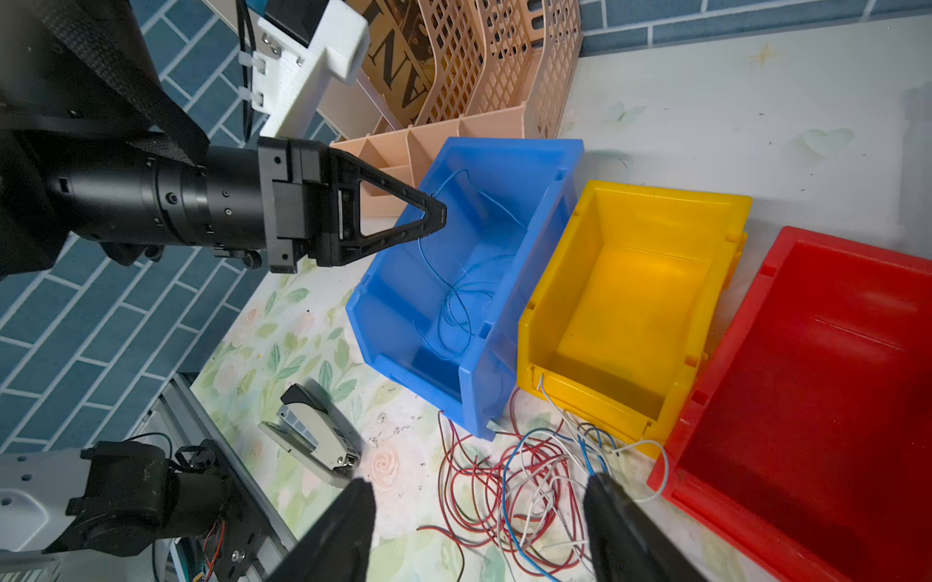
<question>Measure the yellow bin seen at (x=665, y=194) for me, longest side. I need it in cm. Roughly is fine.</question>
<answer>close to 18 centimetres</answer>
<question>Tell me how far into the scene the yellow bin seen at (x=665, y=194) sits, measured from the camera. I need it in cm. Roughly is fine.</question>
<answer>Maybe 26 centimetres.</answer>
